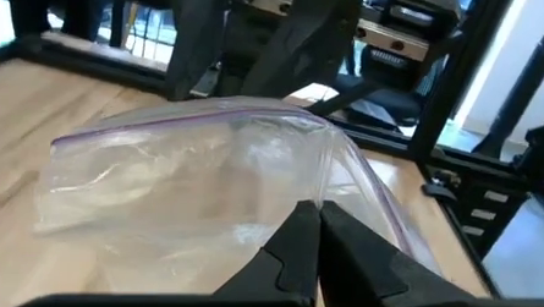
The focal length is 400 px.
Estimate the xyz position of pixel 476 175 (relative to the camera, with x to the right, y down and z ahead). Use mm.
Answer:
(383, 41, 733)

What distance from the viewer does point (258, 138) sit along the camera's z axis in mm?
169

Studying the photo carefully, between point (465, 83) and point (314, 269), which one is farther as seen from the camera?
point (465, 83)

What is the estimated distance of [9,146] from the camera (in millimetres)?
468

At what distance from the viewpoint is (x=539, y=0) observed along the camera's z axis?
2.662m

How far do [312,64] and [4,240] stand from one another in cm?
32.3

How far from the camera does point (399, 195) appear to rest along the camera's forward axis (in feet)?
1.969

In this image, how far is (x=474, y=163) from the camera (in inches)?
29.51

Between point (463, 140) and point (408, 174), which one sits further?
point (463, 140)

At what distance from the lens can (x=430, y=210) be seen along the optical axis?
583 mm

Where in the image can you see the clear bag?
[201,179]

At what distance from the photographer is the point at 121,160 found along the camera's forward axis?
0.176 meters

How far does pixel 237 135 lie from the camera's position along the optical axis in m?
0.170

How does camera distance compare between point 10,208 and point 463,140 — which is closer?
point 10,208

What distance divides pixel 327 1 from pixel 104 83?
60.2cm

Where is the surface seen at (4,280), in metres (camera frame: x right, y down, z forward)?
(-0.214, 0.102, 0.317)

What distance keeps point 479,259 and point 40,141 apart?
0.574m

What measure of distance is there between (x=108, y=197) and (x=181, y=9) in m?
0.091
